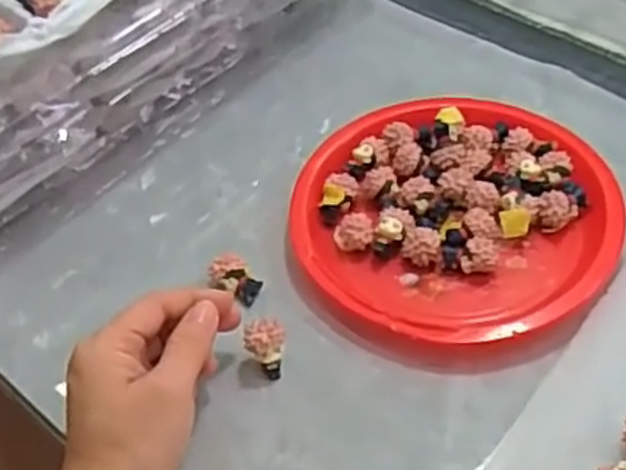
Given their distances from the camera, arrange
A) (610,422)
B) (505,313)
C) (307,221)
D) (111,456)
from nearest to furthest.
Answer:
(111,456), (610,422), (505,313), (307,221)

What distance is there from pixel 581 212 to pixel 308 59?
23.8 centimetres

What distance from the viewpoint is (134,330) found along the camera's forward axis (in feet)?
1.299

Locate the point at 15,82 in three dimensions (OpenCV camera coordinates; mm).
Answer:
(-163, -84, 483)

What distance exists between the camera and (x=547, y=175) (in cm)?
50.8

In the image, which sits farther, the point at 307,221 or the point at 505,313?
the point at 307,221

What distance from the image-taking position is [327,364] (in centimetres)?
45.5

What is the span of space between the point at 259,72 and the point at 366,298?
0.230 m

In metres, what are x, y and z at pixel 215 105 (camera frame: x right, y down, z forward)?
(-0.067, -0.089, 0.599)

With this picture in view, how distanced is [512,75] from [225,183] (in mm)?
218

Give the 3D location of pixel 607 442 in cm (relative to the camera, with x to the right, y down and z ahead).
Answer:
(13.7, 9.6, 39.8)

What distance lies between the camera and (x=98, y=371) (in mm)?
380

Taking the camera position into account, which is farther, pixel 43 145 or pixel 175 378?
pixel 43 145

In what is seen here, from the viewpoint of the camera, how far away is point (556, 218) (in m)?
0.485

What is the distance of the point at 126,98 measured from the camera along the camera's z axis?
0.549 metres

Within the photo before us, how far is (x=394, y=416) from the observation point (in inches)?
16.77

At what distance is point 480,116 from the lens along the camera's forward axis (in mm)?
542

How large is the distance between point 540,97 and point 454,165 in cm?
10.5

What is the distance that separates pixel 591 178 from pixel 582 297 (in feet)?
0.283

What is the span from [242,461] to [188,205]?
0.179 m

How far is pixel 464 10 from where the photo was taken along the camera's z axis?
2.163ft

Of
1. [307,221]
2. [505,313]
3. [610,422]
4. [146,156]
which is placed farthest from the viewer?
[146,156]

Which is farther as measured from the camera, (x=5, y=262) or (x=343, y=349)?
(x=5, y=262)
